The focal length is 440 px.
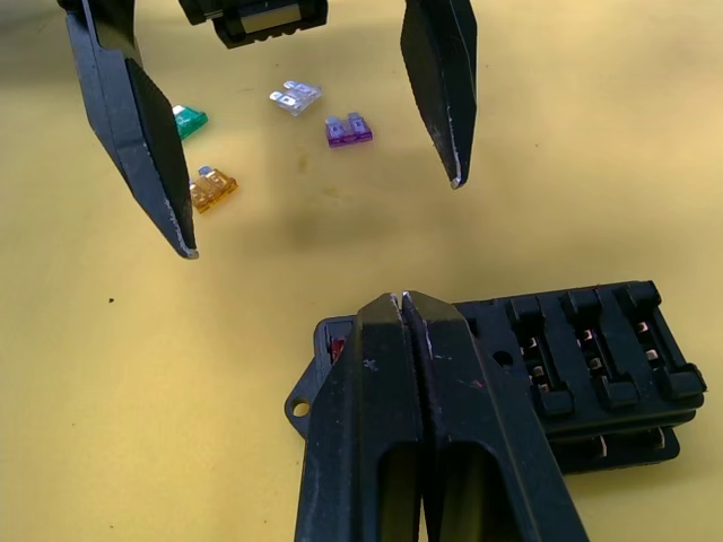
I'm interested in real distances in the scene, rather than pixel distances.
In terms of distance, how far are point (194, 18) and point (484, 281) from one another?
0.12 m

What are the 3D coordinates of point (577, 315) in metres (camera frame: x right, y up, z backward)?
(0.054, -0.012, -0.109)

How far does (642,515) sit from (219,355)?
12.4cm

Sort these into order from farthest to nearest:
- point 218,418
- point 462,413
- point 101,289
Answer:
point 101,289 > point 218,418 > point 462,413

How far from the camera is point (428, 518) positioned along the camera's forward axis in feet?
0.21

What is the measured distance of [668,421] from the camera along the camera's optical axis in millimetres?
104

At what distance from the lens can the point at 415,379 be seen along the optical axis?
6.6 centimetres

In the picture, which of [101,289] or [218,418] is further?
[101,289]

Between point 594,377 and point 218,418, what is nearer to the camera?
point 594,377

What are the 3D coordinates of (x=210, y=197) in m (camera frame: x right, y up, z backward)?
(-0.056, 0.026, -0.166)

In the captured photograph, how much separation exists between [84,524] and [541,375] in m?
0.12

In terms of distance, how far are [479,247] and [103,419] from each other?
130 millimetres

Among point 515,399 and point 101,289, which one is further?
point 101,289

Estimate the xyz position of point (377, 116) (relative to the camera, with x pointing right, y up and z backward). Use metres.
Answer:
(0.008, 0.065, -0.192)

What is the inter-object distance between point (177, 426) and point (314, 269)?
0.208ft

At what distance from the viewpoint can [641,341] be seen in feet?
0.36

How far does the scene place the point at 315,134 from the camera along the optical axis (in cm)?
18.7

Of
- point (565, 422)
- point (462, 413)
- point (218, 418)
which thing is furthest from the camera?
point (218, 418)

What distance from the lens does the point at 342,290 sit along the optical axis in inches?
5.81

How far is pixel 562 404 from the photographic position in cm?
9.9

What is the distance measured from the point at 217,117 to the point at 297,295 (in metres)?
0.10

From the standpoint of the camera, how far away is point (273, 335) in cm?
13.9

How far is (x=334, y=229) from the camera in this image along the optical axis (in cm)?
16.1
